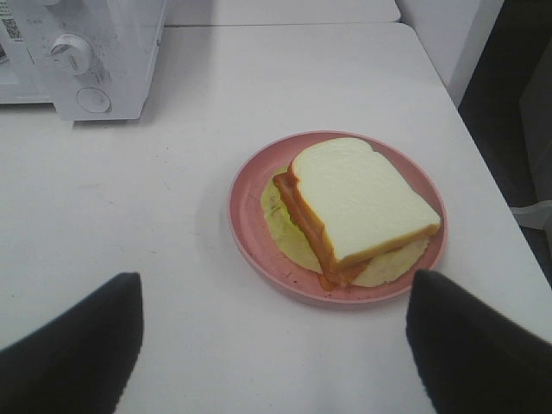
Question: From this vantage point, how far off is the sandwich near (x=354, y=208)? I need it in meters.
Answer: roughly 0.386 m

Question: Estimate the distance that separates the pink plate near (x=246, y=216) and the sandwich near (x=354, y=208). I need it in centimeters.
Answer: roughly 10.9 cm

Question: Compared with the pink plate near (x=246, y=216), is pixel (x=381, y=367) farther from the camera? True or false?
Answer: false

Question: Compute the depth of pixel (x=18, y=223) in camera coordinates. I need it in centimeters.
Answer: roughly 43.7 cm

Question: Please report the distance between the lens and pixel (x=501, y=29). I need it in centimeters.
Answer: roughly 205.1 cm

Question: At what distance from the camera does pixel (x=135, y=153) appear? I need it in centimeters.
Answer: roughly 50.3 cm

